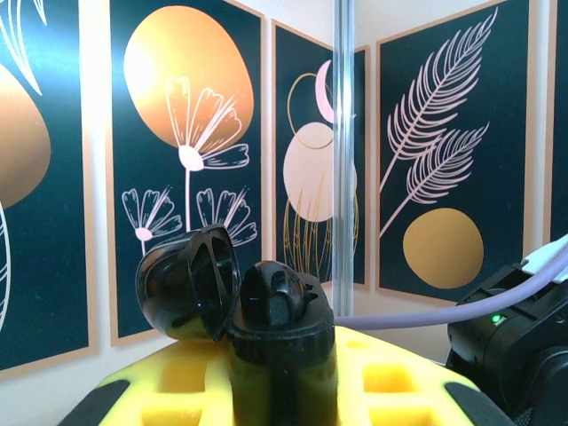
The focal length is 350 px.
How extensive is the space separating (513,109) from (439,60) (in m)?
0.192

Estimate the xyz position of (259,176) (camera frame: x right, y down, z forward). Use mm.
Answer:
(-49, -84, 762)

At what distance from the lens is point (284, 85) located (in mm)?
805

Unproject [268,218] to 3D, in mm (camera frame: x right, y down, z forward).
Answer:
(-31, 8, 782)

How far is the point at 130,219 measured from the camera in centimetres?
57.0

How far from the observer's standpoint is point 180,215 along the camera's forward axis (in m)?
0.632

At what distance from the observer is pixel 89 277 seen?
1.733 feet

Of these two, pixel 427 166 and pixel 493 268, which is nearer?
pixel 493 268

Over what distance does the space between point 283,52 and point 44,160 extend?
1.788 ft

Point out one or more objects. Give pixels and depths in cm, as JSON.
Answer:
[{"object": "open charging case", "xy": [277, 324], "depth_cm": 6.4}]

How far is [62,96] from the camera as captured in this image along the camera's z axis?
0.495 m

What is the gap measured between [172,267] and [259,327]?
0.022 meters

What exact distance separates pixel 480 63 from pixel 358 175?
36.0 cm

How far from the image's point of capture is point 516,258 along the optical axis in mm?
680

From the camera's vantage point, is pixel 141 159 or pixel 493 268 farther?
pixel 493 268

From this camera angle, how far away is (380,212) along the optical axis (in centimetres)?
88.7

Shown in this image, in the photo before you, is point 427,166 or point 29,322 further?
point 427,166

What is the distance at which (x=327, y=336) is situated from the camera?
0.063 m
